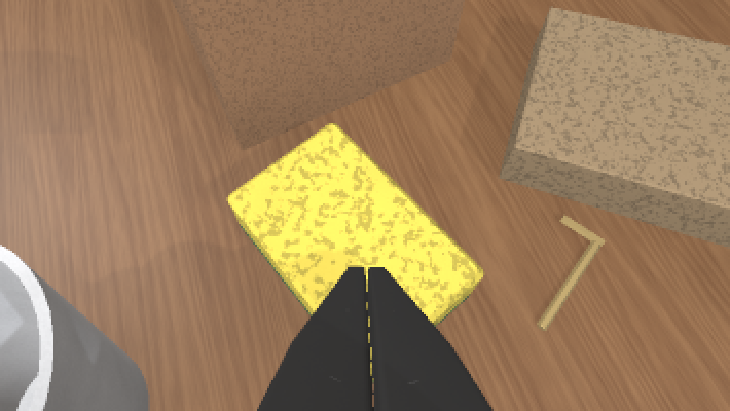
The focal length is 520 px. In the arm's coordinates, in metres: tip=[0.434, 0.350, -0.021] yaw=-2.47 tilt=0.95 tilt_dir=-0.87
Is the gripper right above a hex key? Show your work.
Hex key: at (574, 272)
Going straight down, the gripper lands at: (365, 290)
Offset right in the picture ≈ 0.083 m
Offset up in the picture ≈ 0.016 m
Picture right, in the arm's axes = (cos(yaw), sin(yaw)) = (cos(-2.47), sin(-2.47)) = (-0.783, -0.622)
Picture up, in the arm's axes = (-sin(yaw), cos(yaw)) = (0.622, -0.783)
Move = offset right · picture right + offset up · picture up = 0.083 · (-0.783, -0.622) + 0.016 · (0.622, -0.783) = (-0.055, -0.064) m
Goal = tip + move = (0.434, 0.350) + (-0.055, -0.064) = (0.379, 0.286) m
Length of the move = √((-0.055)² + (-0.064)²) = 0.084 m
Lined up (within 0.02 m)? 0.084 ≥ 0.02, so no
